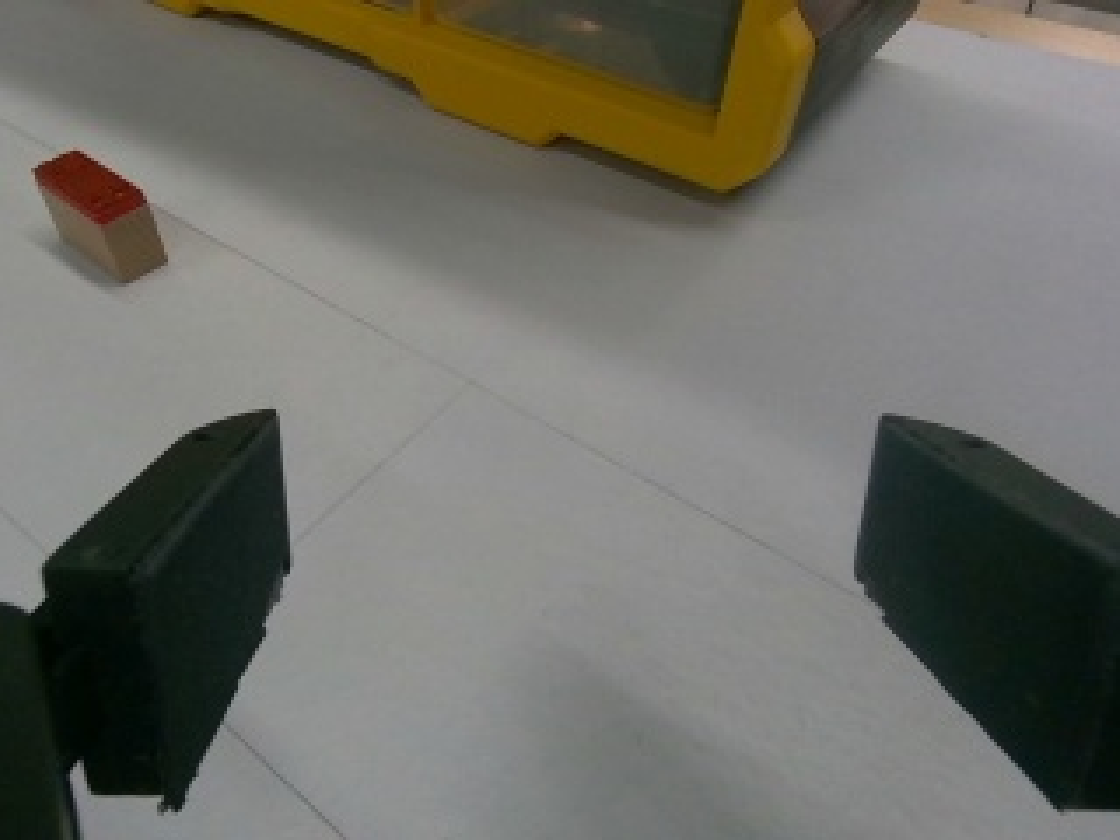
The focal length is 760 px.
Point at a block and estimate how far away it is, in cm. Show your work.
Position in the image: (92, 201)
Endpoints: (70, 151), (134, 279)
Apparent span = √((134 - 70)² + (279 - 151)²) = 143 px
Physical span ≈ 4.2 cm
Distance = focal length × physical span / apparent span = 760 × 4.2 / 143 = 22.3 cm
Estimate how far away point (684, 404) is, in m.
0.19
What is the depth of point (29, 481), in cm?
17.1
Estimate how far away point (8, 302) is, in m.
0.21
